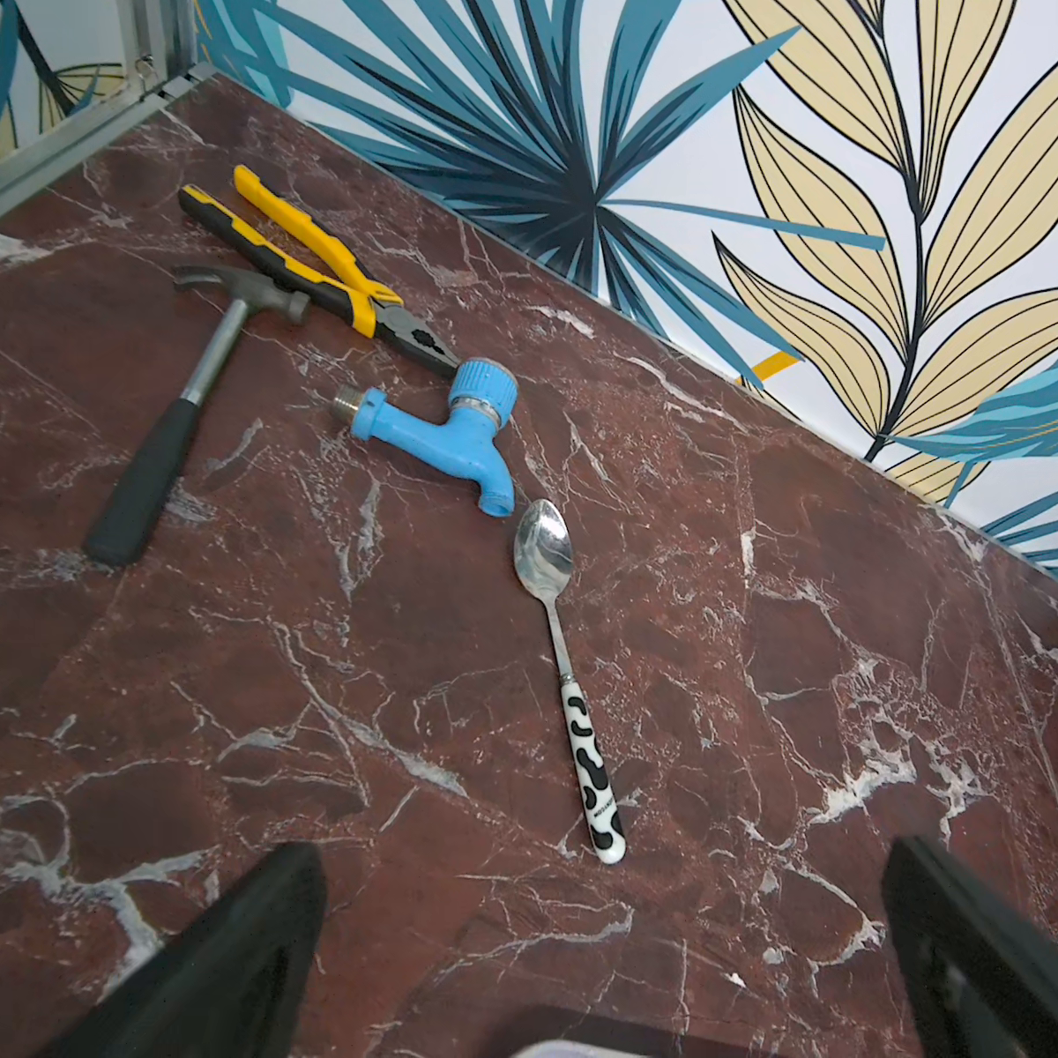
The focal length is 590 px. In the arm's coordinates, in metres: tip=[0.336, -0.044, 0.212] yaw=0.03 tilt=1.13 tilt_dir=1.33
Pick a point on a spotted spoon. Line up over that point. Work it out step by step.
Spotted spoon: at (563, 642)
Where the gripper would land: (363, 914)
Gap right in the image ≈ 0.081 m
Gap up in the image ≈ 0.123 m
Image right, in the arm's axes = (cos(yaw), sin(yaw)) = (cos(0.03), sin(0.03)) = (1.000, 0.030)
Image up, in the arm's axes = (-sin(yaw), cos(yaw)) = (-0.030, 1.000)
Move = gap right · image right + gap up · image up = 0.081 · (1.000, 0.030) + 0.123 · (-0.030, 1.000) = (0.077, 0.125) m
New position = tip + move = (0.336, -0.044) + (0.077, 0.125) = (0.413, 0.081) m
Length of the move = √(0.077² + 0.125²) = 0.147 m
Lined up before the move (within 0.02 m)? 0.147 ≥ 0.02, so no
